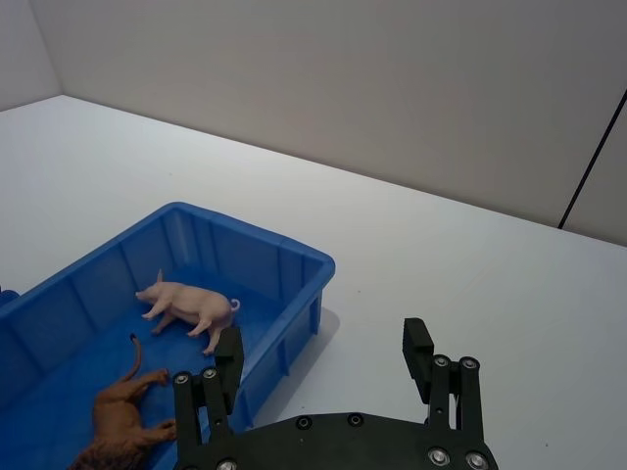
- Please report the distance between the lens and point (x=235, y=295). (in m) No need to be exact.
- ~0.37 metres
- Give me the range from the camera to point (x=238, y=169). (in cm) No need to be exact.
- ~57 centimetres
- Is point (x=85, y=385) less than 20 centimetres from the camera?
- No
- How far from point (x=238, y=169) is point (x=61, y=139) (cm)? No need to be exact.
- ~33 centimetres
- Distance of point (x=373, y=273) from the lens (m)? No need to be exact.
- ~0.40 metres
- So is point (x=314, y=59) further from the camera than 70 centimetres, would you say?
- No
